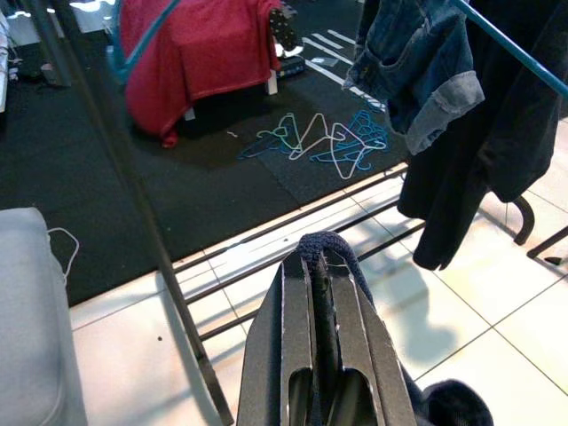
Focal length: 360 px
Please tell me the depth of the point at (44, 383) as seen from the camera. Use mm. 541 mm.
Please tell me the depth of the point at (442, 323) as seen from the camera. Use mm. 956 mm.
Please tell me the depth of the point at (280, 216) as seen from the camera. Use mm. 1251 mm.
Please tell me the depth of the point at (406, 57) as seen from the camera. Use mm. 520 mm.
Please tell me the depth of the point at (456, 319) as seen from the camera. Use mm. 964 mm.
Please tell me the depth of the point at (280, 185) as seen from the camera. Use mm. 1369 mm.
